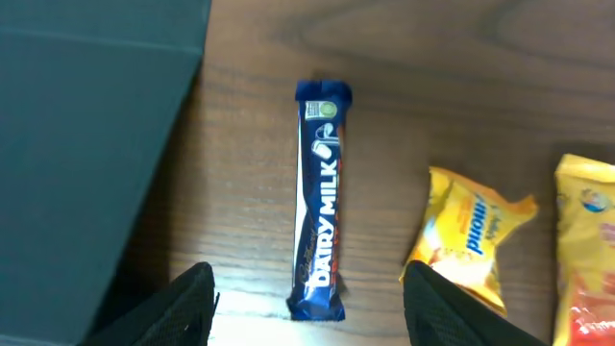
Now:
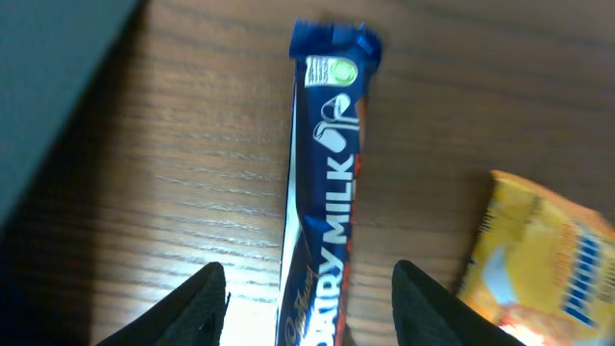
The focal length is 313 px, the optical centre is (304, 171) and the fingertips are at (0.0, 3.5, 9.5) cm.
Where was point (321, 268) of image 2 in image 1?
[319, 229]
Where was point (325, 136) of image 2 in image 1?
[319, 149]
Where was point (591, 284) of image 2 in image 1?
[481, 230]
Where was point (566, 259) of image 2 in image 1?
[468, 217]
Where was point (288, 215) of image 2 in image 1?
[298, 201]
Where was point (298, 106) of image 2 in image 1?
[301, 131]
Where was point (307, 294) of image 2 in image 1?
[311, 247]
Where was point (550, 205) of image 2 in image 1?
[458, 185]
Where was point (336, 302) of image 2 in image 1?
[330, 251]
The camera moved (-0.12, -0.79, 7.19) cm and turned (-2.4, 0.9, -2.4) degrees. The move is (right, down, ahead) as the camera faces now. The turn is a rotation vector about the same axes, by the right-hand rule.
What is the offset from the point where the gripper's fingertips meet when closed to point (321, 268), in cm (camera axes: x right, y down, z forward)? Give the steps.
Match in image 1: (319, 229)
Lens distortion: small
Corrected for the turn = (319, 229) rotated by (2.4, -0.9, 2.4) degrees = (312, 216)
Parallax in y = 216 - 268 = -52 px
Pixels from centre = 216 - 171 = 45 px
Depth = (focal length * move down - pixels from centre * move ahead) / parallax = (313 * (-0.79) - 45 * 7.19) / (-52) = (-247.27 - 323.55) / (-52) = -570.82 / (-52) = 11.0 cm
Right of the camera = (x - centre x) * depth / focal length = (321 - 304) * 11.0 / 313 = 0.6 cm
Down from the camera = (y - centre y) * depth / focal length = (268 - 171) * 11.0 / 313 = 3.4 cm
Offset = (right, down, depth) - fingertips = (0.6, 3.4, 11.0) - (0.0, 3.5, 9.5) = (0.6, -0.1, 1.5) cm
Between the fingers? maybe
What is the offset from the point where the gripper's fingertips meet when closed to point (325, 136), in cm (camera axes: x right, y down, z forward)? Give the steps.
Match in image 1: (319, 149)
Lens distortion: small
Corrected for the turn = (319, 149) rotated by (2.4, -0.9, 2.4) degrees = (315, 136)
Parallax in x = 315 - 325 = -10 px
Pixels from centre = 315 - 304 = 11 px
Depth = (focal length * move right - pixels from centre * move ahead) / parallax = (313 * (-0.12) - 11 * 7.19) / (-10) = (-37.56 - 79.09) / (-10) = -116.65 / (-10) = 11.7 cm
Right of the camera = (x - centre x) * depth / focal length = (325 - 304) * 11.7 / 313 = 0.8 cm
Down from the camera = (y - centre y) * depth / focal length = (136 - 171) * 11.7 / 313 = -1.3 cm
Offset = (right, down, depth) - fingertips = (0.8, -1.3, 11.7) - (0.0, 3.5, 9.5) = (0.8, -4.8, 2.2) cm
Between the fingers? no
